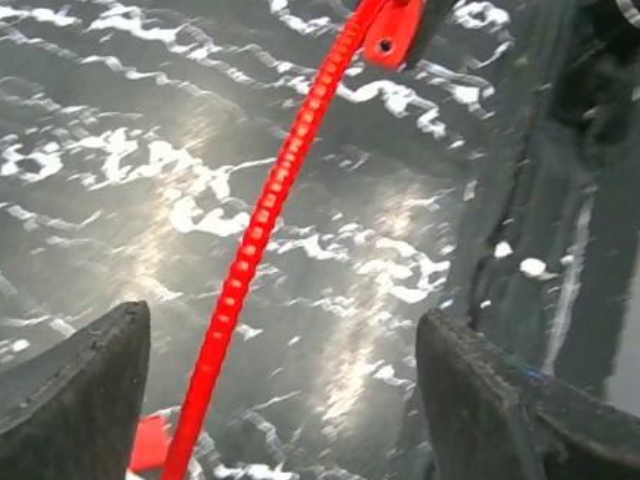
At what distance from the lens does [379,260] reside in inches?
19.81

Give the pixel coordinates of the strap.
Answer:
[265,200]

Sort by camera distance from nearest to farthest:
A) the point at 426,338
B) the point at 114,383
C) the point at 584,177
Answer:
the point at 114,383, the point at 426,338, the point at 584,177

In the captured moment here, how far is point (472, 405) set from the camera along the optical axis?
0.350 ft

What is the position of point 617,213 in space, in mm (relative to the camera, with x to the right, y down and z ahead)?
(249, -22, 548)

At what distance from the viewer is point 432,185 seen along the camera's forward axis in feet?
1.715

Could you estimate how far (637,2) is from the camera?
490mm

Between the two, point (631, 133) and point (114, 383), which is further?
point (631, 133)

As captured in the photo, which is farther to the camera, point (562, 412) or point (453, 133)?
point (453, 133)

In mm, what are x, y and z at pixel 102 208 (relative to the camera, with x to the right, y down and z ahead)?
(-163, -23, 471)

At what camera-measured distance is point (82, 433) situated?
0.102m

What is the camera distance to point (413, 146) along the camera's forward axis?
526mm

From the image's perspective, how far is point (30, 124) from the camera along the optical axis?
1.552 ft

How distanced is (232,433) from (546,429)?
0.407 meters

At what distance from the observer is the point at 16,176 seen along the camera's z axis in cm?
46.4

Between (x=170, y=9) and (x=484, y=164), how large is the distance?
0.286 metres

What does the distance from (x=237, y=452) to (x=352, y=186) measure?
22.0 centimetres
